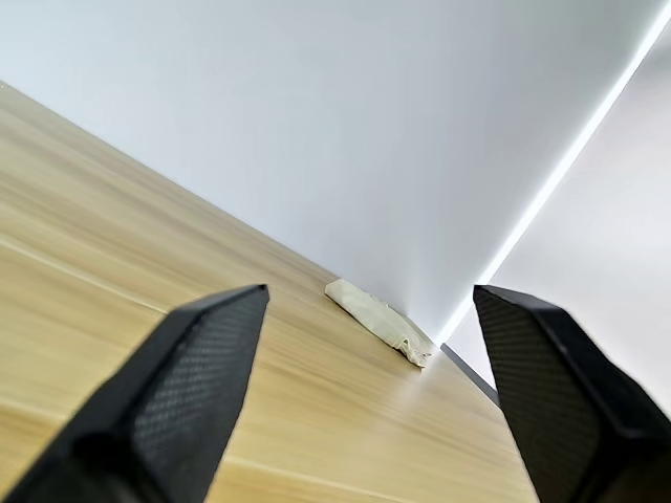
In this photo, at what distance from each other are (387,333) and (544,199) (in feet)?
2.04

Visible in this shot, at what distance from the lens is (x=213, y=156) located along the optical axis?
1.966 feet

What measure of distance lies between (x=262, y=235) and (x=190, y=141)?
0.22 m

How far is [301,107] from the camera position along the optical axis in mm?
602

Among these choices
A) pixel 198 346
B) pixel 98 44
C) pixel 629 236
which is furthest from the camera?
pixel 629 236

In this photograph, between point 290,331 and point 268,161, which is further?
point 268,161

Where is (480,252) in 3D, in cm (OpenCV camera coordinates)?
(37.2, -4.6, 85.8)

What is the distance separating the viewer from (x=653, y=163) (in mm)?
719

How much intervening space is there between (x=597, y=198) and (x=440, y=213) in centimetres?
38.4

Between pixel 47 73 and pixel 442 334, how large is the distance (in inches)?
39.35

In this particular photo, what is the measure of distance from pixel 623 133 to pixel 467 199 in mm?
417

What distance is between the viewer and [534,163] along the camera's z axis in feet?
2.66

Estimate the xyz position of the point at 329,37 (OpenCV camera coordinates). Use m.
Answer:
(-0.023, -0.416, 0.571)

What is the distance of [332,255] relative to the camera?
73.9 cm

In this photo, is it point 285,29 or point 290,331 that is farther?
point 285,29

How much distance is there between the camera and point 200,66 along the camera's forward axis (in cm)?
53.9

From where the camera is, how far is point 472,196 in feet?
2.62

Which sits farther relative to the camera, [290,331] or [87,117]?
[87,117]

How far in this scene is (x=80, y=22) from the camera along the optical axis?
47.4 cm

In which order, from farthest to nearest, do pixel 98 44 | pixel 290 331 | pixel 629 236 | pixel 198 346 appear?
1. pixel 629 236
2. pixel 98 44
3. pixel 290 331
4. pixel 198 346

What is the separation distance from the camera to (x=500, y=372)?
0.08m

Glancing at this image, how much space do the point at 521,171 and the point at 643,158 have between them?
0.26 metres

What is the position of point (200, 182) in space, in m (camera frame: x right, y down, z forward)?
(-0.273, -0.166, 0.613)
